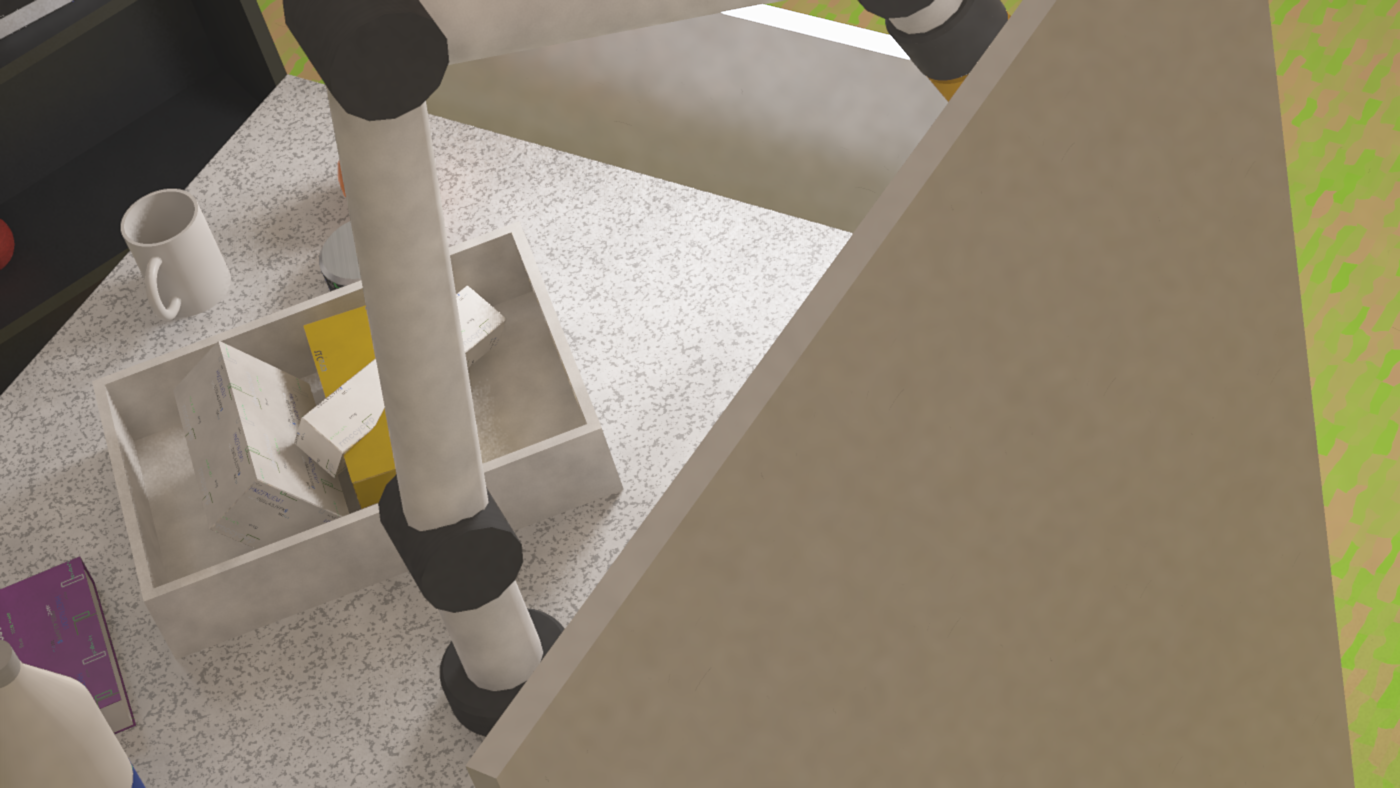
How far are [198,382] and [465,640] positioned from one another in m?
0.386

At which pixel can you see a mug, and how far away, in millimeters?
[175,254], 2712 millimeters

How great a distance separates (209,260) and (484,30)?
0.830 m

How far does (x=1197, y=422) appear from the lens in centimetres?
230.5

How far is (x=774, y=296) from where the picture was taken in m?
2.626

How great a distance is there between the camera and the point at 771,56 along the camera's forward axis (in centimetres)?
266.4

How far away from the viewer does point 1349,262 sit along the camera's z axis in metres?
3.506

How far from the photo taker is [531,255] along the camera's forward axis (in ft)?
8.570

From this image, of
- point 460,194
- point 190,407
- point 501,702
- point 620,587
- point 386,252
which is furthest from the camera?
point 460,194

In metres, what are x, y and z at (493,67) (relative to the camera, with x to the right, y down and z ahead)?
(-0.190, -0.301, 2.904)

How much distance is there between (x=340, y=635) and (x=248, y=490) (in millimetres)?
136

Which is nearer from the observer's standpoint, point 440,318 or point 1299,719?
point 440,318

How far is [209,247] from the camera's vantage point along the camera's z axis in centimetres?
274.0

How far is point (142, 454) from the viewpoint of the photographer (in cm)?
265.7

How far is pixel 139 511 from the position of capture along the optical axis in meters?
2.539

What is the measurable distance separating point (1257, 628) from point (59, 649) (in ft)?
3.139

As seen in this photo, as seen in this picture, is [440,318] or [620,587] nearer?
[620,587]

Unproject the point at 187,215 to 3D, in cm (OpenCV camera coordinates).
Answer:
(-45.0, -15.7, 276.4)
